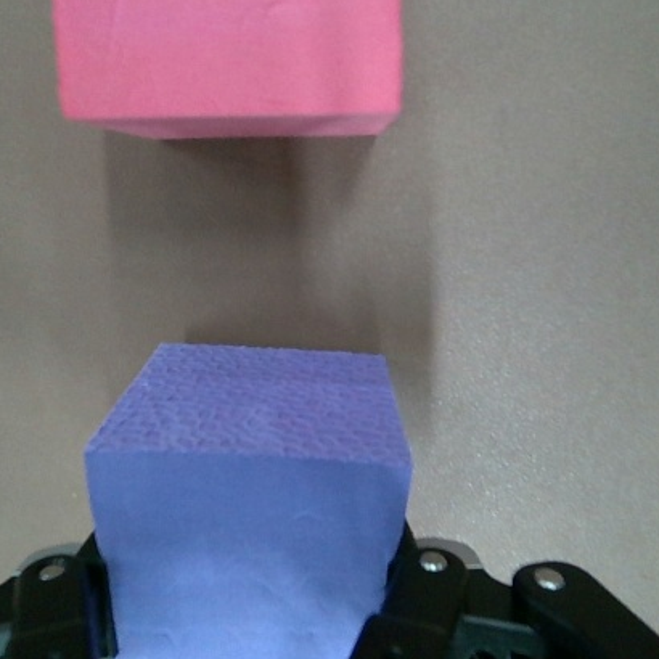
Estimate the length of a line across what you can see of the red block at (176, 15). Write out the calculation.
True size ≈ 5.8 cm
Edges: (53, 15), (401, 15)
Size in pixels = 401 − 53 = 348 px
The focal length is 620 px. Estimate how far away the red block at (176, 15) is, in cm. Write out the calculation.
Distance = focal length × true size ÷ size in pixels = 620 × 5.8 ÷ 348 = 10.3 cm
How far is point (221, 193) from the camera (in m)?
0.166
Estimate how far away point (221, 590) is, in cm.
11.5
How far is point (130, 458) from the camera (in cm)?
10.8
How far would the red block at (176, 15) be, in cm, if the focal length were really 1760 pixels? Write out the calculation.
Distance = focal length × true size ÷ size in pixels = 1760 × 5.8 ÷ 348 = 29.3 cm
